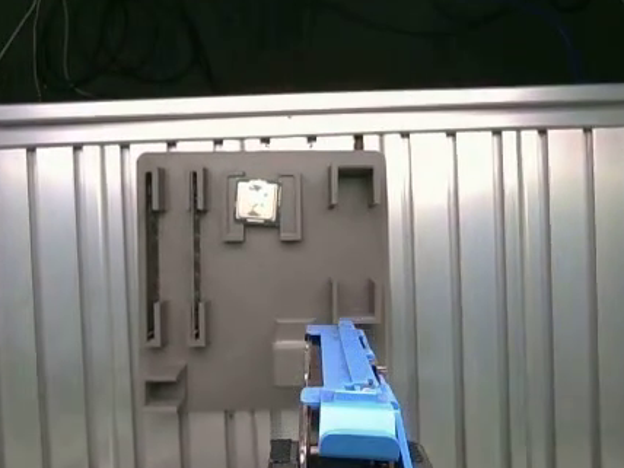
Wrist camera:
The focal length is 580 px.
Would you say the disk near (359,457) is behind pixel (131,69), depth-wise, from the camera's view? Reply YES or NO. NO
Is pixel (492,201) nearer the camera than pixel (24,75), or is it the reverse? pixel (492,201)
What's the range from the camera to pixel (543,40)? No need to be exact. 135 cm
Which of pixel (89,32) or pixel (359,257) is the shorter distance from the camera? pixel (359,257)
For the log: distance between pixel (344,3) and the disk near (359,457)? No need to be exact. 134 cm
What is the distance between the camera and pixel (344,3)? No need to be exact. 133 cm
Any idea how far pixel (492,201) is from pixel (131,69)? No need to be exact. 107 cm
